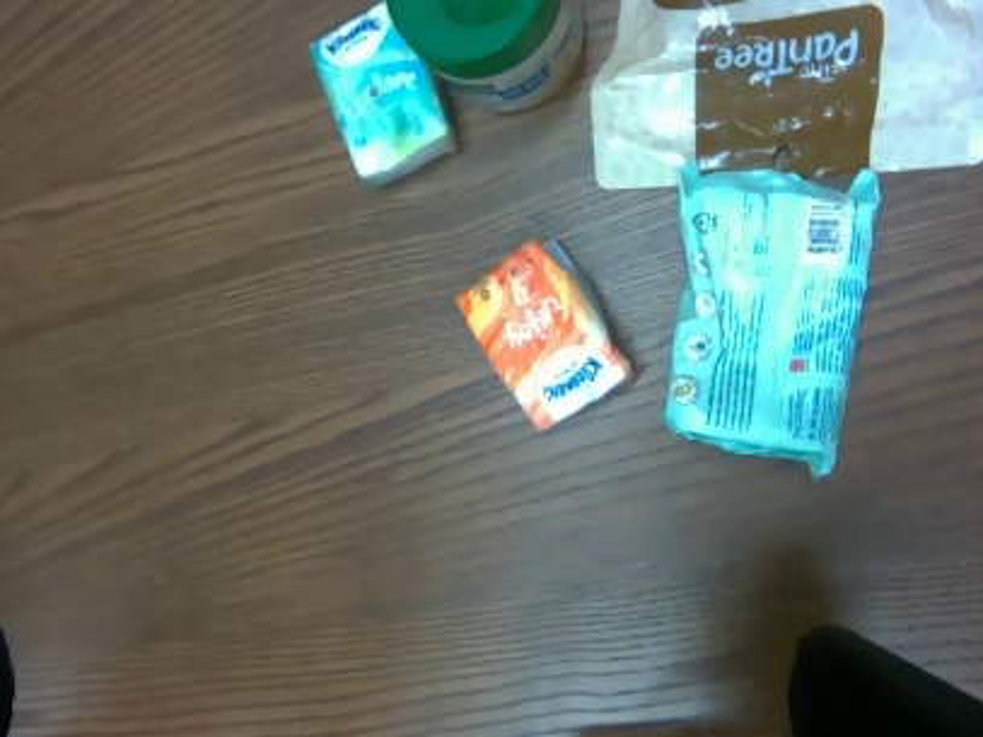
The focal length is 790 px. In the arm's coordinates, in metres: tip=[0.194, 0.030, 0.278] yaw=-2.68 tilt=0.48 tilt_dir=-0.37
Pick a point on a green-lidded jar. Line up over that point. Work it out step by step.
Green-lidded jar: pixel (486, 13)
Going straight down, the gripper lands at: (625, 402)
Error right in the picture: about -0.047 m
Error up in the picture: about 0.154 m
Picture right, in the arm's axes = (cos(yaw), sin(yaw)) = (cos(-2.68), sin(-2.68)) = (-0.895, -0.445)
Picture up, in the arm's axes = (-sin(yaw), cos(yaw)) = (0.445, -0.895)
Move = error right * picture right + error up * picture up = -0.047 * (-0.895, -0.445) + 0.154 * (0.445, -0.895) = (0.111, -0.117) m
New position = tip + move = (0.194, 0.030) + (0.111, -0.117) = (0.305, -0.087) m
Distance to move = sqrt(0.111^2 + (-0.117)^2) = 0.161 m
Lined up before the move (within 0.02 m)? 0.161 >= 0.02, so no
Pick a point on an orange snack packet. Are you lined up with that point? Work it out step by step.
Orange snack packet: pixel (530, 308)
Going straight down, the gripper lands at: (625, 402)
Error right in the picture: about -0.040 m
Error up in the picture: about 0.043 m
Picture right, in the arm's axes = (cos(yaw), sin(yaw)) = (cos(-2.68), sin(-2.68)) = (-0.895, -0.445)
Picture up, in the arm's axes = (-sin(yaw), cos(yaw)) = (0.445, -0.895)
Move = error right * picture right + error up * picture up = -0.040 * (-0.895, -0.445) + 0.043 * (0.445, -0.895) = (0.055, -0.021) m
New position = tip + move = (0.194, 0.030) + (0.055, -0.021) = (0.249, 0.009) m
Distance to move = sqrt(0.055^2 + (-0.021)^2) = 0.059 m
Lined up (within 0.02 m)? 0.059 >= 0.02, so no
